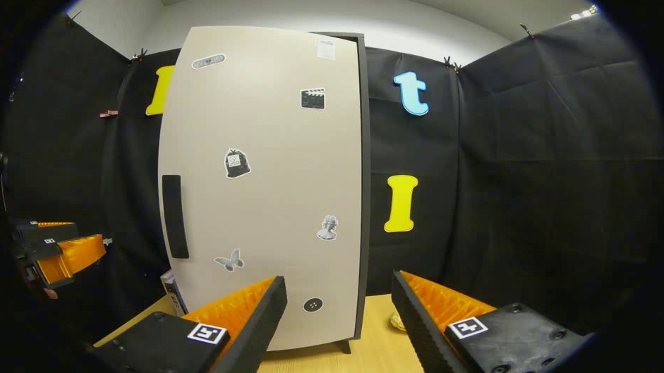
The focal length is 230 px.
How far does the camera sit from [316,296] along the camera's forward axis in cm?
33.7

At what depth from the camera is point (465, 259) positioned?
0.861 metres

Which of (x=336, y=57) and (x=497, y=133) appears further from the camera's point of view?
(x=497, y=133)

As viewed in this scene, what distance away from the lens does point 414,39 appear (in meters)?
0.935

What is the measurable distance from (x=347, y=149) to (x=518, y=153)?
712 mm

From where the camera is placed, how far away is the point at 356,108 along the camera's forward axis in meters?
0.356

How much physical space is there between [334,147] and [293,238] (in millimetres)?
168

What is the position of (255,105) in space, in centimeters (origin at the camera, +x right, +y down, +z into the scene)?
(-10.8, -12.9, 28.7)

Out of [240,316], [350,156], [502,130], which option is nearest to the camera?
[240,316]

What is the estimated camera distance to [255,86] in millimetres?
283

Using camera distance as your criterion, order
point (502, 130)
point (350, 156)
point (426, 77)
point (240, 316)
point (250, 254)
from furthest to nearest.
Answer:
point (426, 77) → point (502, 130) → point (350, 156) → point (250, 254) → point (240, 316)

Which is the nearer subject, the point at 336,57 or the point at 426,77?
the point at 336,57

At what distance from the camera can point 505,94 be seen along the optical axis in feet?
2.052

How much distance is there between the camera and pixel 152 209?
68.8 centimetres

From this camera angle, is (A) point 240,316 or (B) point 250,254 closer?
(A) point 240,316

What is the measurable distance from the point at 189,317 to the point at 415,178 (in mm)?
957

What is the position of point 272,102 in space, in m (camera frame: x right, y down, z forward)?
(-0.086, -0.137, 0.297)

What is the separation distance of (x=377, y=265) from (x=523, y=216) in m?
0.663

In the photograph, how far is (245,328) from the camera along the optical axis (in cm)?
8.1

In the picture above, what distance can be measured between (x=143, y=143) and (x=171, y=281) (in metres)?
0.638

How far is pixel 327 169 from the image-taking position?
0.337 m

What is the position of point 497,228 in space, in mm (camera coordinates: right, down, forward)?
(658, 198, 709)

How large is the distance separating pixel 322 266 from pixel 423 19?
1591 mm
